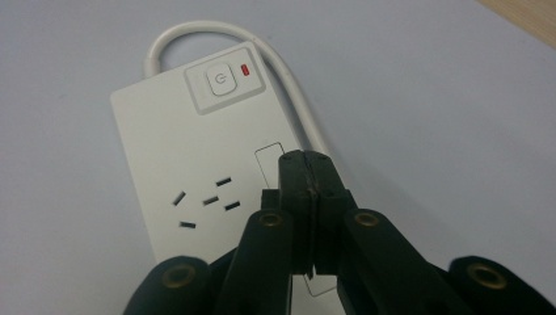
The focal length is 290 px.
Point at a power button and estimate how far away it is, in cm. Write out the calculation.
Pixel: (223, 83)
Endpoints: (210, 83), (231, 75)
Size in the image = sqrt((231 - 210)**2 + (83 - 75)**2) = 22 px
Physical size ~ 1.2 cm
Distance from the camera = focal length * physical size / size in the image = 290 * 1.2 / 22 = 15.8 cm
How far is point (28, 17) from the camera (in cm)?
20.4
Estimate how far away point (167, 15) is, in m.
0.199
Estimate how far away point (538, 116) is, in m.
0.166
